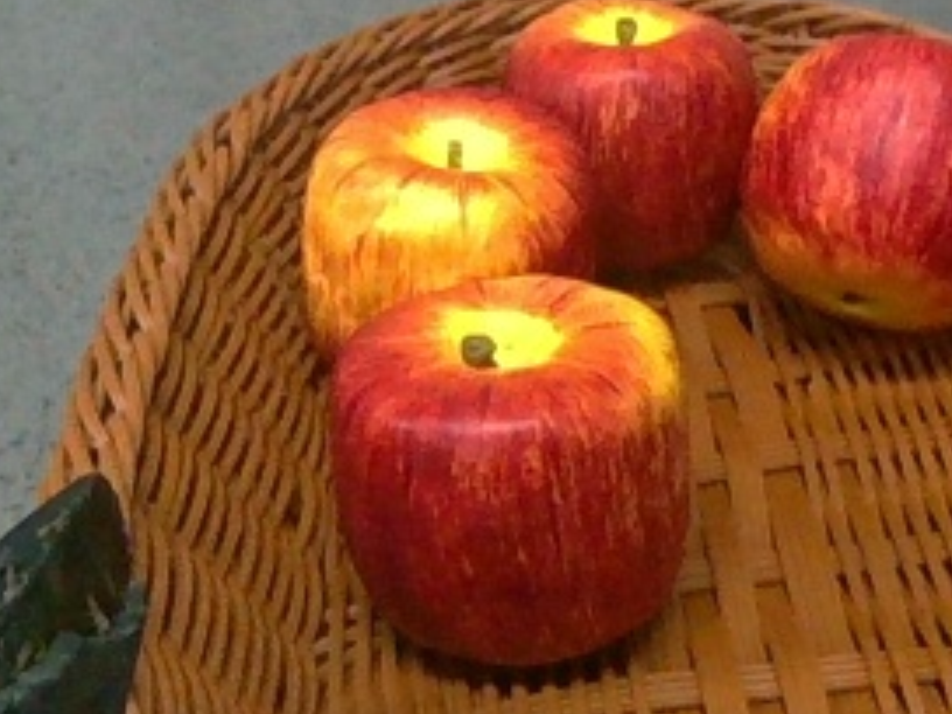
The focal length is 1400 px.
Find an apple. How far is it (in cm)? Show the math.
Position in the image: (505, 411)
Edges: (509, 278), (509, 666)
Size in the image = 666 - 278 = 388 px
True size ≈ 7.1 cm
Depth = focal length · true size / size in the image = 1400 · 7.1 / 388 = 25.6 cm
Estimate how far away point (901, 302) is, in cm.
32.6
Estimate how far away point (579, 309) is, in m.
0.26
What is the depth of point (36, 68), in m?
0.52
